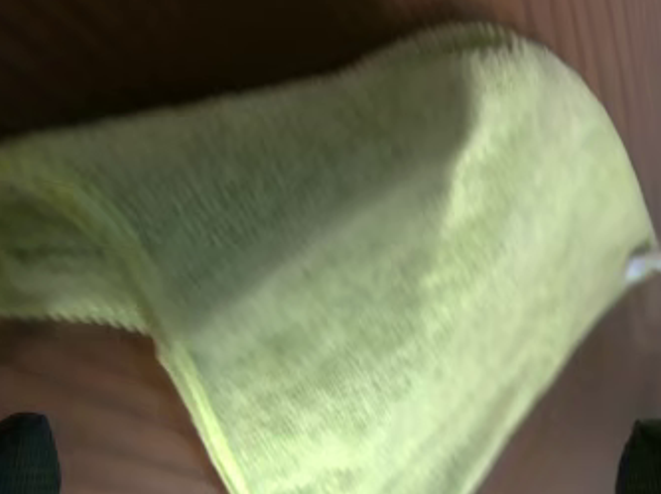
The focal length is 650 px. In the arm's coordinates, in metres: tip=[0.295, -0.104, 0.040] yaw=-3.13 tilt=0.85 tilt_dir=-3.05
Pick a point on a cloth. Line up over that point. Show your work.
Cloth: at (360, 231)
Going straight down, the gripper lands at: (122, 319)
Offset right in the image ≈ 0.038 m
Offset up in the image ≈ 0.016 m
Image right, in the arm's axes = (cos(yaw), sin(yaw)) = (cos(-3.13), sin(-3.13)) = (-1.000, -0.012)
Image up, in the arm's axes = (-sin(yaw), cos(yaw)) = (0.012, -1.000)
Move = offset right × image right + offset up × image up = 0.038 × (-1.000, -0.012) + 0.016 × (0.012, -1.000) = (-0.038, -0.016) m
New position = tip + move = (0.295, -0.104) + (-0.038, -0.016) = (0.257, -0.120) m
Length of the move = √((-0.038)² + (-0.016)²) = 0.041 m
Lined up already (within 0.02 m)? 0.041 ≥ 0.02, so no
